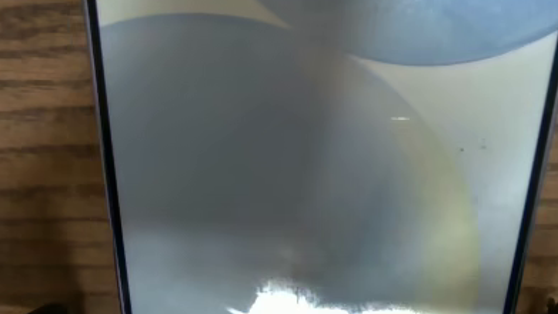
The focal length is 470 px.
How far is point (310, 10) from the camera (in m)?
0.071
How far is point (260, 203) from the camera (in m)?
0.082
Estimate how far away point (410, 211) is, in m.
0.082
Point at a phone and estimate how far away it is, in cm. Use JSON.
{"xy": [328, 46], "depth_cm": 7.3}
